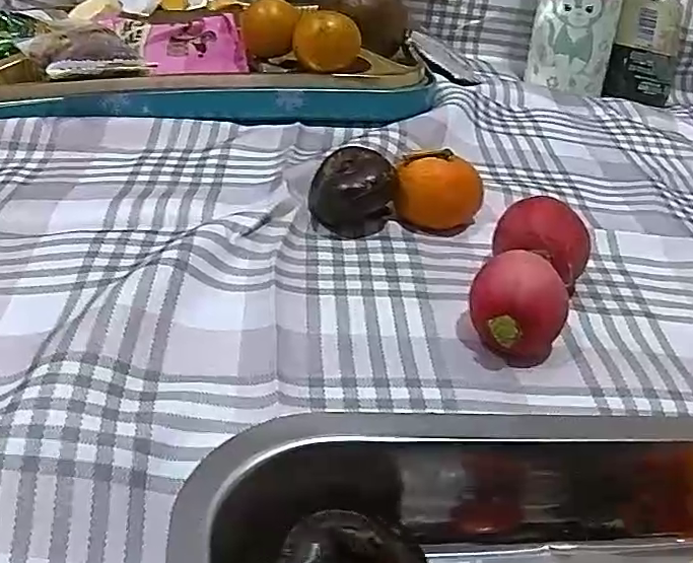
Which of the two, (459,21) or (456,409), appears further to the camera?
(459,21)

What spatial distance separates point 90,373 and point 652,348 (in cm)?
21.0

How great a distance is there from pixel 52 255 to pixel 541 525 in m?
0.216

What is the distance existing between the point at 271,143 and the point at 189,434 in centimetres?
22.4

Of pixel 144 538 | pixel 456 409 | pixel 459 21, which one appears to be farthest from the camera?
pixel 459 21

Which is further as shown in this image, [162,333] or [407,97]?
[407,97]

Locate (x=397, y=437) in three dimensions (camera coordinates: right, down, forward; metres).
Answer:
(0.014, 0.044, 0.212)

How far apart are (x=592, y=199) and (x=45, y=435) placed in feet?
0.986

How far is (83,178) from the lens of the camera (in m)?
0.363

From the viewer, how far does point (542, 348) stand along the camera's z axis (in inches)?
10.43

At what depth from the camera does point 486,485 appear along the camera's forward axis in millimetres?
216

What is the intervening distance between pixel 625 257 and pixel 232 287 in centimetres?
18.3

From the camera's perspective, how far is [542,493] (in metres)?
0.218

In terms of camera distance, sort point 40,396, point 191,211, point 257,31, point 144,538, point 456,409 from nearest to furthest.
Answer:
point 144,538 < point 40,396 < point 456,409 < point 191,211 < point 257,31

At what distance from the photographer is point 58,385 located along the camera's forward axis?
22.3 centimetres

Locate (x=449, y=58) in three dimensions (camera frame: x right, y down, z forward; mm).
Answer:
(70, -156, 506)

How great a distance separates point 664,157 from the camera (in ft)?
1.535

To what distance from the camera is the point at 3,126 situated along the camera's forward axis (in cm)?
38.9

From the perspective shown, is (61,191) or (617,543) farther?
(61,191)

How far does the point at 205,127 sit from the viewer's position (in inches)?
16.40

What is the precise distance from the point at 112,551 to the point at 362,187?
0.615 ft

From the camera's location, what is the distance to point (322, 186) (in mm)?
328

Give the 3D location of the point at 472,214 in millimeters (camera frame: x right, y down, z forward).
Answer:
(57, -31, 343)
